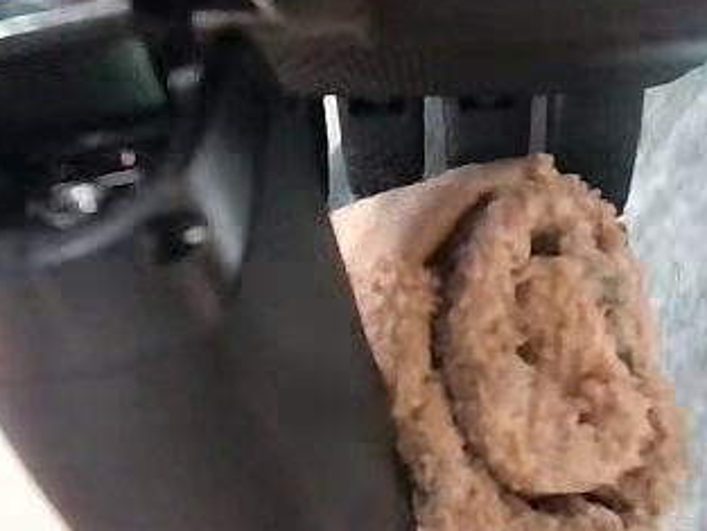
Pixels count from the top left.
(1) Tell me the distance from the viewpoint to the surface at column 118, row 511. In cm, please.
Solution: 7.1
(2) What's the range from the camera to the surface at column 105, row 118 (cm)?
Solution: 6.3
(3) What's the depth to the surface at column 152, row 150 (cm)?
Solution: 6.2
(4) I'm checking: the surface at column 105, row 125 further than 13 centimeters from the camera? (yes/no)
Solution: No.
(5) I want to know how far the surface at column 301, row 32 is from the camera. In cm, please.
Solution: 6.2
